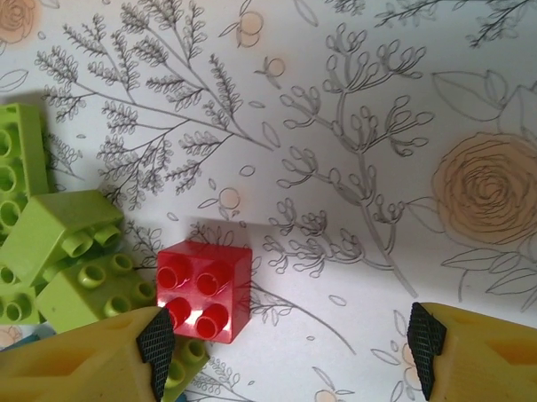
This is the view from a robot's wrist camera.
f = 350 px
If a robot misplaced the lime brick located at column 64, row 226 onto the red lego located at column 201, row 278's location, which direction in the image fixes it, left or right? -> left
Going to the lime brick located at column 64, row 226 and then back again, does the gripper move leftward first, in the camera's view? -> yes
